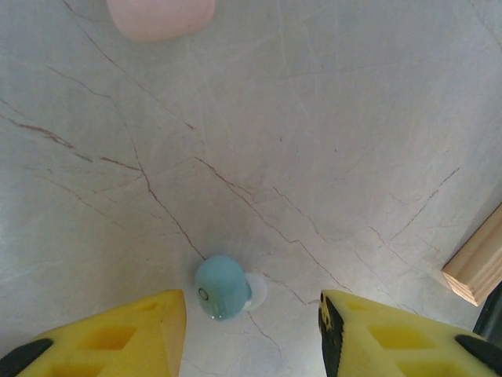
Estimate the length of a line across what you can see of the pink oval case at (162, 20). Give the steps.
True size ≈ 2.1 cm
Opposite edges: (113, 20), (209, 20)
Apparent size = 209 − 113 = 96 px
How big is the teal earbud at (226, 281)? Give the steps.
True size ≈ 1.9 cm
Opposite edges: (214, 256), (241, 311)
Apparent size = √((241 − 214)² + (311 − 256)²) = 61 px
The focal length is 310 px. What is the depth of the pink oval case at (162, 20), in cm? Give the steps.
Distance = focal length × true size ÷ apparent size = 310 × 2.1 ÷ 96 = 6.8 cm
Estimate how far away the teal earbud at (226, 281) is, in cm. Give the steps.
Distance = focal length × true size ÷ apparent size = 310 × 1.9 ÷ 61 = 9.7 cm
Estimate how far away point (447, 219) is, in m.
0.152
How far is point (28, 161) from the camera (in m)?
0.069
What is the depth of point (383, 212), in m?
0.129
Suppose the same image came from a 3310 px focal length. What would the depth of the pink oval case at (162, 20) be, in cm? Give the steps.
Distance = focal length × true size ÷ apparent size = 3310 × 2.1 ÷ 96 = 72.4 cm
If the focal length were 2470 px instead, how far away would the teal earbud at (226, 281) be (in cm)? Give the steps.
Distance = focal length × true size ÷ apparent size = 2470 × 1.9 ÷ 61 = 76.9 cm
